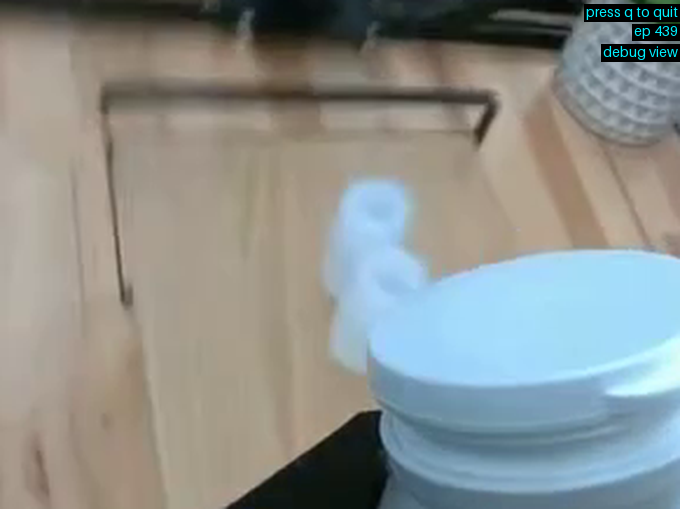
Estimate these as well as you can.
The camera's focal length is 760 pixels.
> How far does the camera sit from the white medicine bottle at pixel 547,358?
Somewhere near 6.9 cm.
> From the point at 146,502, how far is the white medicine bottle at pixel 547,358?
Approximately 42.0 cm.
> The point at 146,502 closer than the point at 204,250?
yes
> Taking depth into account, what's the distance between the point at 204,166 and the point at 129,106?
7.4 cm or so.
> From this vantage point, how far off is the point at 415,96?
Close to 68.7 cm.
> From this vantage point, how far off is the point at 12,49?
Approximately 62.4 cm.
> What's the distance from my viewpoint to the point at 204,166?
59.7 cm from the camera.
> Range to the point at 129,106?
Roughly 61.6 cm from the viewpoint.
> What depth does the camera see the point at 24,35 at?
63.6 cm from the camera.
